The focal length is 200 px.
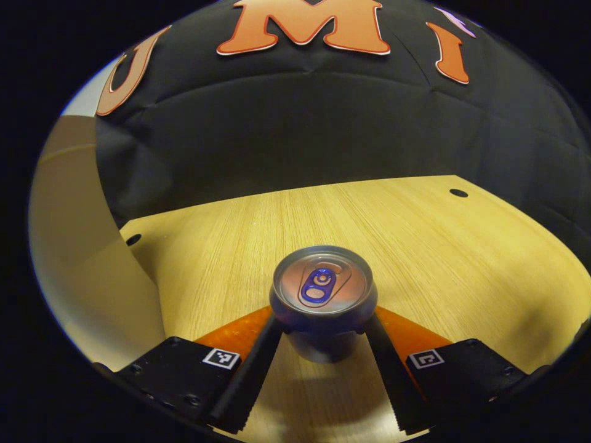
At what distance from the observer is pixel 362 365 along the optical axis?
0.133 meters

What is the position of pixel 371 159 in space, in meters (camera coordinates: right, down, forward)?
(0.184, -0.176, 0.440)

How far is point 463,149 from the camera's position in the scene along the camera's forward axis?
1.312 ft

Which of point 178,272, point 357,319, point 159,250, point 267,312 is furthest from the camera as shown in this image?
point 159,250

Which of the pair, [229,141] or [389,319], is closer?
[389,319]

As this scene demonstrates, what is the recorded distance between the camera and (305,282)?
107 millimetres

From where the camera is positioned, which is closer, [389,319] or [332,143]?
[389,319]

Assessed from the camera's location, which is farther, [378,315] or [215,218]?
[215,218]

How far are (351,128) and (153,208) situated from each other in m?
0.577

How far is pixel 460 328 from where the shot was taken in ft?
0.428

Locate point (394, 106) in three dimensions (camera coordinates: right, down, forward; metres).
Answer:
(0.216, -0.306, 0.341)

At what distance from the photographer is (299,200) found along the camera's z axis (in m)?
0.445

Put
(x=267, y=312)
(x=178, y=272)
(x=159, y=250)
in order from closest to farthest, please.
1. (x=267, y=312)
2. (x=178, y=272)
3. (x=159, y=250)

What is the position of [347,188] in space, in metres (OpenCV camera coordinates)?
(0.126, -0.092, 0.464)

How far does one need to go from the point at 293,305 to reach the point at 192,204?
1.575 feet

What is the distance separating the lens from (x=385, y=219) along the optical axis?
1.112ft

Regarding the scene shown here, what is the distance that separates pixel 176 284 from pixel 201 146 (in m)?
0.320

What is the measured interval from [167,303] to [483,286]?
0.463m

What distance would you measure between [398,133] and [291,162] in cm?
27.2

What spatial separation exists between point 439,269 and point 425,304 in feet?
0.240

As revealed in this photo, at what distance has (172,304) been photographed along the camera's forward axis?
23.0cm

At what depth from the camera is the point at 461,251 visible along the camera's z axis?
22.9 cm

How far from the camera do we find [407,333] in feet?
0.280
